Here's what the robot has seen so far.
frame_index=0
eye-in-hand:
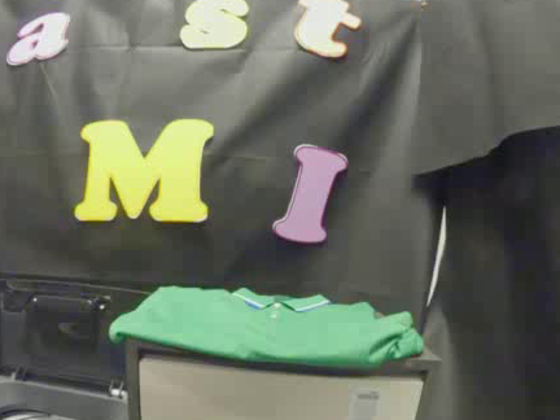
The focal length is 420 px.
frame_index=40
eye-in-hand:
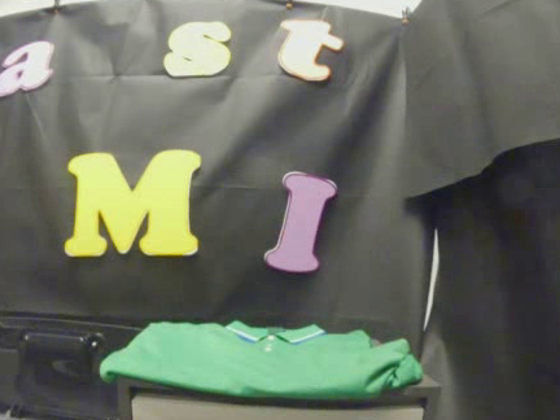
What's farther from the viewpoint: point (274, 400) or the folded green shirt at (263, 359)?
The folded green shirt at (263, 359), it's more distant.
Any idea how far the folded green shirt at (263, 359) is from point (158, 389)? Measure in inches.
The distance is about 5.7 in.
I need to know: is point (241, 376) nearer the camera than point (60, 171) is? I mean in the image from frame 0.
yes
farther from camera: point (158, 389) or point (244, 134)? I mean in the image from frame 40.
I think point (244, 134).
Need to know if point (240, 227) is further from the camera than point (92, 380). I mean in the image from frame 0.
yes
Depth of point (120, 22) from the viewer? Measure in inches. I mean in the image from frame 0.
The depth is 42.7 in.
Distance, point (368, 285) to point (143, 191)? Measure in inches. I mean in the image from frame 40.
About 26.6 in apart.
